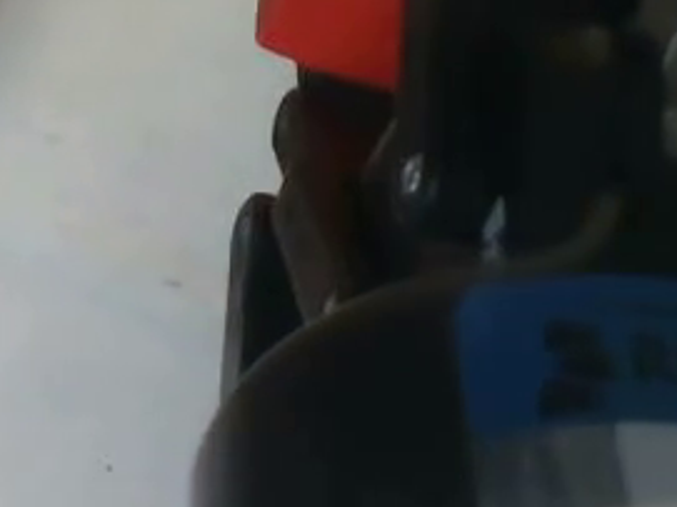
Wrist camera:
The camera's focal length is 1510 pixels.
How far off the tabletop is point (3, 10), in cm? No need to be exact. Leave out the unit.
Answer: 0
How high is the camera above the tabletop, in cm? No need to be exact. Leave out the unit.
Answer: 35
